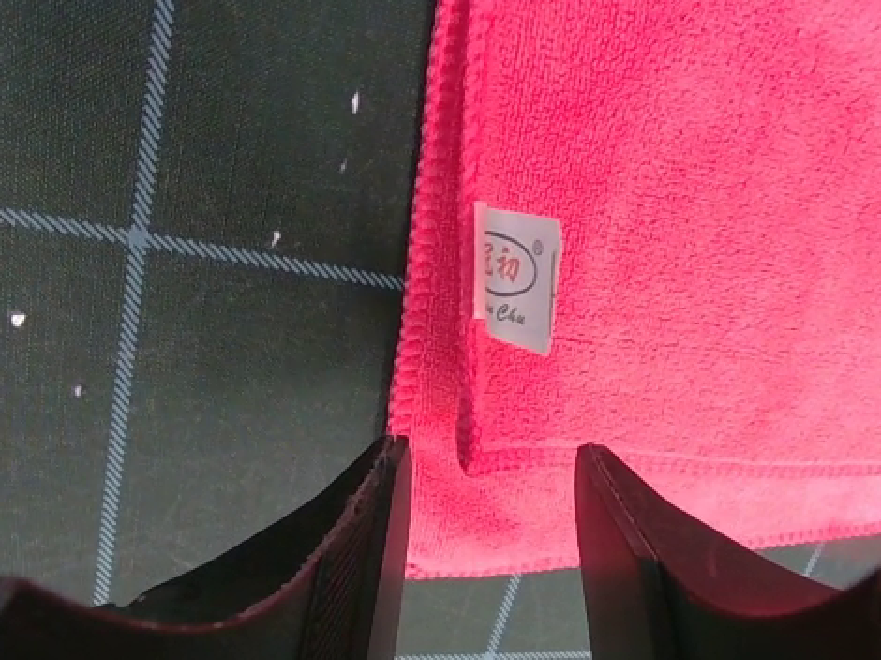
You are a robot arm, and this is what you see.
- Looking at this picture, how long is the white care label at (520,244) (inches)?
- 1.1 in
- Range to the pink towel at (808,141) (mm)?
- 180 mm
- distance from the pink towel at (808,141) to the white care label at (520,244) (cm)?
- 8.3 cm
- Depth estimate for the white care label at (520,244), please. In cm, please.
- 15.2 cm
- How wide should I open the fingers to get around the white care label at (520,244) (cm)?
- 1.6 cm
